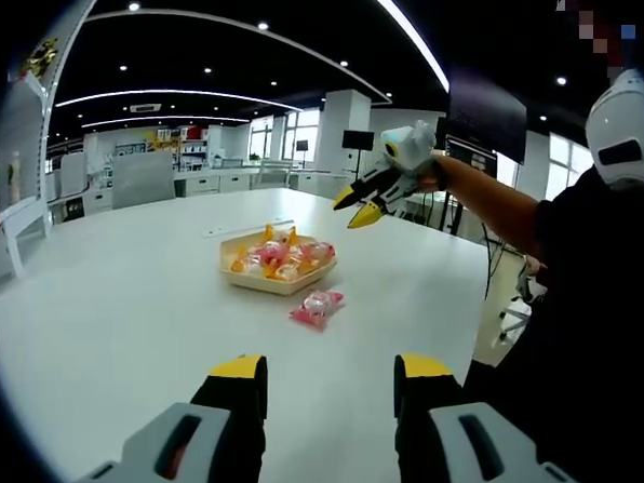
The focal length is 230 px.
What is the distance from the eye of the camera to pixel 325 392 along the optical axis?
0.177 metres

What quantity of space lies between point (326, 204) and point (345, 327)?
0.793m

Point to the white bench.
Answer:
(107, 307)

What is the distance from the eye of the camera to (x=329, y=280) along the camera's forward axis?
382 mm

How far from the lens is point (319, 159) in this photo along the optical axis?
463.4 centimetres

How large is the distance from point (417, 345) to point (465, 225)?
260.9cm

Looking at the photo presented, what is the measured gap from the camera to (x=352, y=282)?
0.383m

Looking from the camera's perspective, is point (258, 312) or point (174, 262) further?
point (174, 262)

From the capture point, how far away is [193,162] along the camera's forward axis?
5483 mm

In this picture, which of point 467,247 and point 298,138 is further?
point 298,138

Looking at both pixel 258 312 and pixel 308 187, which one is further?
pixel 308 187

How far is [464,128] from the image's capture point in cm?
71.6

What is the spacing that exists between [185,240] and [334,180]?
11.591 ft

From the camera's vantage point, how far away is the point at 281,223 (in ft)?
2.219

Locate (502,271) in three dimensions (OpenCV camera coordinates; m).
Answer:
(2.580, 0.419, 2.482)

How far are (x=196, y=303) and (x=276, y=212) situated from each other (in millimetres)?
559

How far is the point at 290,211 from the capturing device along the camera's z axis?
32.51 inches

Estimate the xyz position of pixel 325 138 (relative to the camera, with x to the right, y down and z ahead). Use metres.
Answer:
(0.066, -2.144, 4.433)
